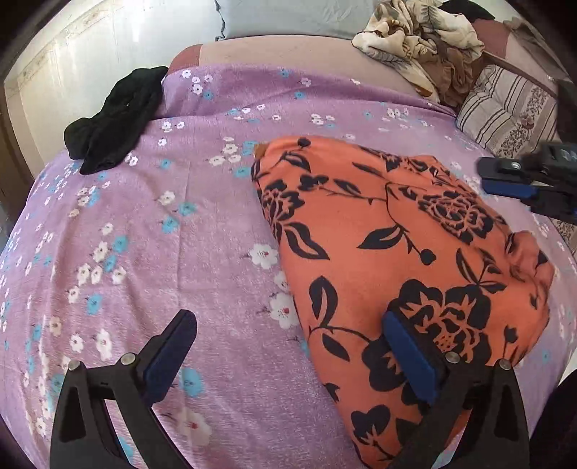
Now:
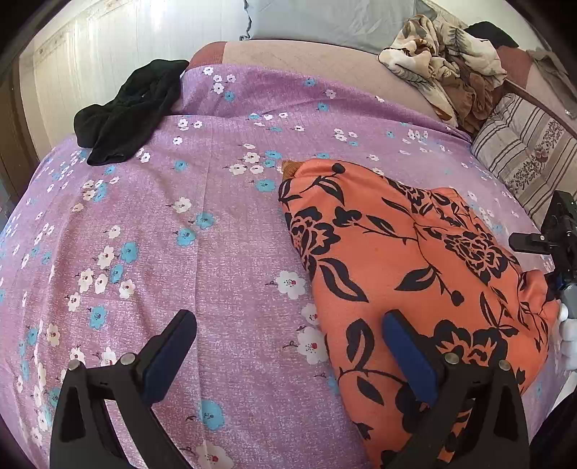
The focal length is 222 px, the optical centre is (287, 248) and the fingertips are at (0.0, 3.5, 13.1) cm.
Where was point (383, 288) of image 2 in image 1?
[345, 247]
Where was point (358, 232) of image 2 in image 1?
[322, 195]
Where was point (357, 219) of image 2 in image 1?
[323, 183]
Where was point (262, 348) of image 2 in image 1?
[236, 315]
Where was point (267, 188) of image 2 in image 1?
[244, 174]
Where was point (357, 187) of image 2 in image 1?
[325, 156]
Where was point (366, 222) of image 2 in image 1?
[331, 185]
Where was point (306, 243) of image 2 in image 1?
[274, 212]
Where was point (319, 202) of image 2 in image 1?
[285, 174]
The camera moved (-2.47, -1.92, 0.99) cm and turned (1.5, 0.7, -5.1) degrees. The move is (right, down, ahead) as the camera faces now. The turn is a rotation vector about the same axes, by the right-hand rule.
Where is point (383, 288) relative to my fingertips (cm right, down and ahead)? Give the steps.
In image 1: (345, 247)
Lens distortion: too large to triangulate
Depth ~ 11.4 cm
Right of the camera ~ 5.4 cm
Down from the camera ~ 2.2 cm
From the fingertips = (right, down, depth) - fingertips = (5.4, 2.2, 11.4) - (0.0, 3.5, 13.1) = (5.4, -1.3, -1.7) cm
Between the fingers? no
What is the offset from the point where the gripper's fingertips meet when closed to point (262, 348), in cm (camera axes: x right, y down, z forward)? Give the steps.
In image 1: (236, 315)
Lens distortion: small
Corrected for the turn = (236, 315) rotated by (-1.5, -0.7, 5.1) degrees = (227, 317)
Shift in x = 227 - 262 = -35 px
Pixels from centre = 227 - 287 = -60 px
Depth = (focal length * move right - pixels from centre * move ahead) / shift = (222 * (-2.47) - (-60) * 0.99) / (-35) = (-548.34 - (-59.4)) / (-35) = -488.94 / (-35) = 14.0 cm
Right of the camera ~ -1.7 cm
Down from the camera ~ 6.8 cm
From the fingertips = (right, down, depth) - fingertips = (-1.7, 6.8, 14.0) - (0.0, 3.5, 13.1) = (-1.7, 3.3, 0.9) cm
Between the fingers? no
